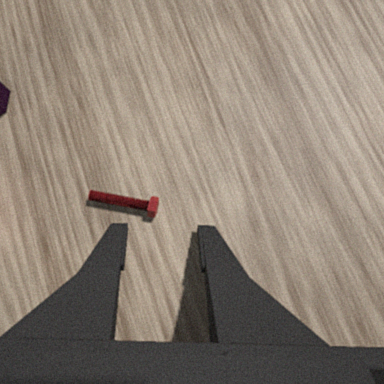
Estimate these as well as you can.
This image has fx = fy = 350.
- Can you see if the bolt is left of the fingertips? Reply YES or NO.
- YES
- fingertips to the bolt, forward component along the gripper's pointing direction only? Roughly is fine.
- 1 cm
